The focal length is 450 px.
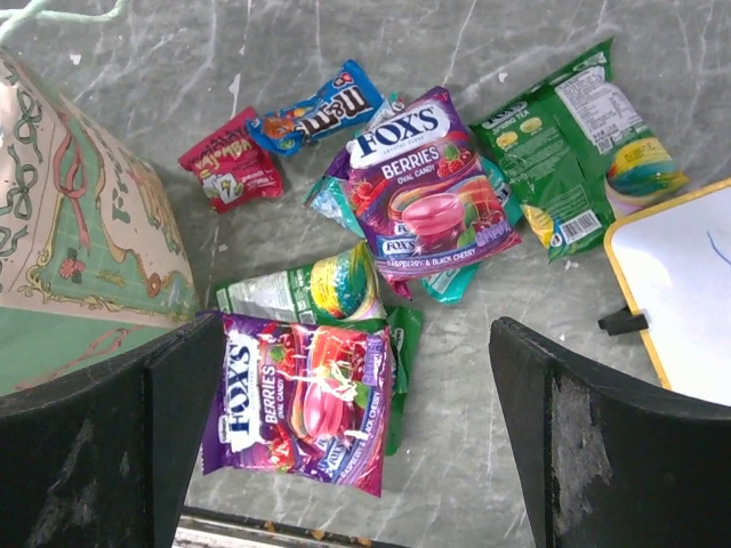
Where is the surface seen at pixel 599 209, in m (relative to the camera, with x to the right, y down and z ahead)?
(0.198, -0.054, 0.394)

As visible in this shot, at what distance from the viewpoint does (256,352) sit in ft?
1.178

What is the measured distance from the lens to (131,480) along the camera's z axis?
3.63 inches

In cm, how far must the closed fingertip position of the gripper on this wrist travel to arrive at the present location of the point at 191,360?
5.5

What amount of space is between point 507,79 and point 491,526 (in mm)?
417

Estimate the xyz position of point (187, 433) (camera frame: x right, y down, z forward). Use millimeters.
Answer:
(-50, 44, 120)

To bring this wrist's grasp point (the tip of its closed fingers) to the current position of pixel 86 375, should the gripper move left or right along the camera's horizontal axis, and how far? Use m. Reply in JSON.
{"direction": "left", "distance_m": 0.057}

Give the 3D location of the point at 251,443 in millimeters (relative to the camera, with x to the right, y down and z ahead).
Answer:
(-101, 142, 368)

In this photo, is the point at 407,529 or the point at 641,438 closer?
the point at 641,438

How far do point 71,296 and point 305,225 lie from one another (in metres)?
0.225

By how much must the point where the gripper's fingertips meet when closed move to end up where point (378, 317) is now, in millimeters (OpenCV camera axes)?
(7, 22, 221)

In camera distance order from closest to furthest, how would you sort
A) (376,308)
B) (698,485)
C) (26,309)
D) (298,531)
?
(698,485) < (26,309) < (376,308) < (298,531)

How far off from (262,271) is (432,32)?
285 millimetres

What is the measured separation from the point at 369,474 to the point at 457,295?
0.540 ft

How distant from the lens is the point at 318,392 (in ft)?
1.140

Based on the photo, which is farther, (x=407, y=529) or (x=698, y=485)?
(x=407, y=529)

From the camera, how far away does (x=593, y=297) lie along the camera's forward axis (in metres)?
0.408

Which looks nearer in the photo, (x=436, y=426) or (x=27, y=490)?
(x=27, y=490)

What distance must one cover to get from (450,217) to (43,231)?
0.270 meters

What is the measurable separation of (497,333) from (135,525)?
10.6cm

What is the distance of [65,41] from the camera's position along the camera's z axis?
468 mm

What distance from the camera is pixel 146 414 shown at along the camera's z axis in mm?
99

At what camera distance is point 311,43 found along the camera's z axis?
44.4 centimetres

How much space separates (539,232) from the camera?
0.397 metres

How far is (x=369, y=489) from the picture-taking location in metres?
0.351

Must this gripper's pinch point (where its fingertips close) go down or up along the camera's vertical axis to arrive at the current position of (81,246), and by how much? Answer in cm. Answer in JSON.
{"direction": "up", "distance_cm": 3.1}

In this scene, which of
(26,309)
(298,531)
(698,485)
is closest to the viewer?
(698,485)
